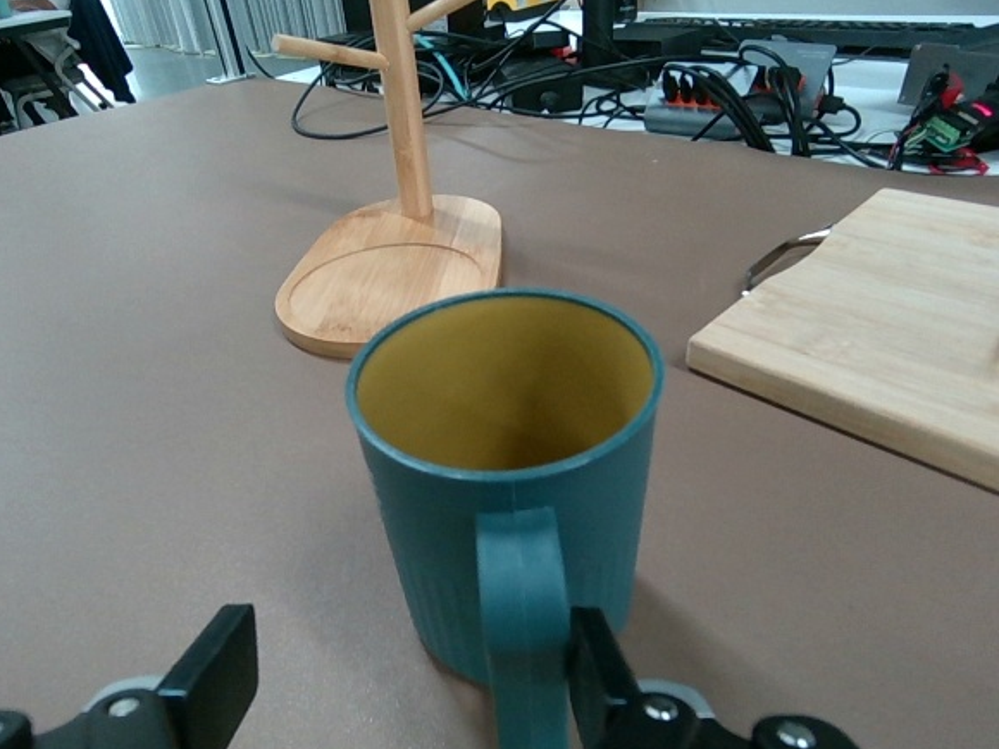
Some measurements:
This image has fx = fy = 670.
Moving at the same steady speed straight from the camera, which could the gripper reach first, the handle or the cup?
the handle

Under the rule 'ignore the handle unless it is the nearer of it and the cup to the lens', is the handle ignored?
no

Sorting by position in the frame with the lowest in the image listed first, which of the cup or the handle comes first?
the handle

